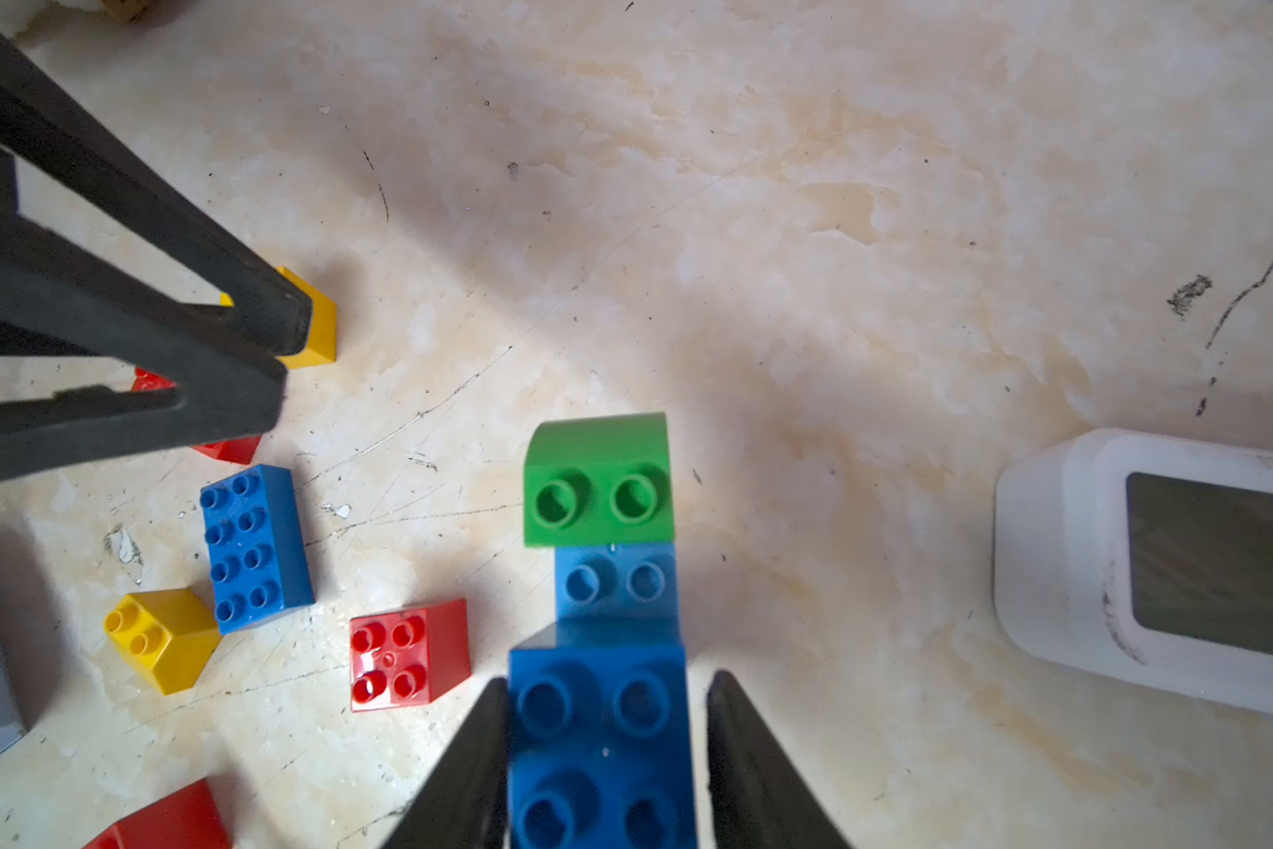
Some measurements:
Sweeping your eyes across from the left edge, would the blue brick at (248, 505) be seen before or after the midpoint?
Answer: before
To keep a tool well away from the green end brick at (596, 464), on which side of the blue brick at (248, 505) should it wait, left or right in the image?
Answer: left
